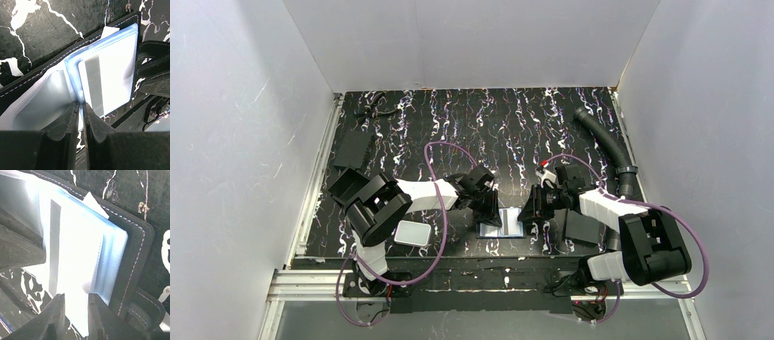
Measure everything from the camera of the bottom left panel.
How far is it from the striped credit card at (74, 249) over to the surface at (67, 188)? Reply in plain English.
About 3.8cm.
quick check: the surface at (159, 297) or the surface at (9, 217) closer to cam? Reply in plain English.
The surface at (159, 297) is nearer.
does the striped credit card at (74, 249) exceed 10cm in distance from the camera
(Y/N)
Y
What is the direct line distance between the surface at (159, 297) and the surface at (23, 247)? Reply in plain English.
Around 9.6cm, point to point.
How far is the surface at (110, 241) from where the picture was taken? Reply in plain English.
That's 13.4cm.
